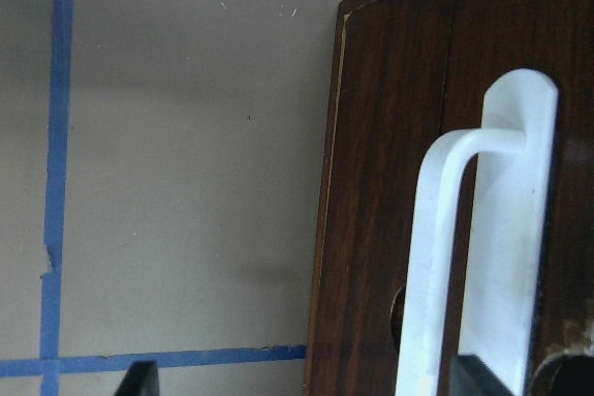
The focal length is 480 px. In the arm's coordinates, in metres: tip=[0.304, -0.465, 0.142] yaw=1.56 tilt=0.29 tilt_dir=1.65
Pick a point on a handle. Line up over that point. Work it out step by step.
Handle: pixel (512, 140)
Going straight down, the gripper lands at: (217, 271)
Error right in the image: about 0.067 m
Error up in the image: about 0.075 m
Image right, in the arm's axes = (cos(yaw), sin(yaw)) = (cos(1.56), sin(1.56)) = (0.011, 1.000)
Image up, in the arm's axes = (-sin(yaw), cos(yaw)) = (-1.000, 0.011)
Move = error right * image right + error up * image up = 0.067 * (0.011, 1.000) + 0.075 * (-1.000, 0.011) = (-0.074, 0.068) m
Goal = tip + move = (0.304, -0.465) + (-0.074, 0.068) = (0.230, -0.397) m
Length of the move = sqrt((-0.074)^2 + 0.068^2) = 0.100 m
Already lined up (within 0.02 m)? 0.100 >= 0.02, so no
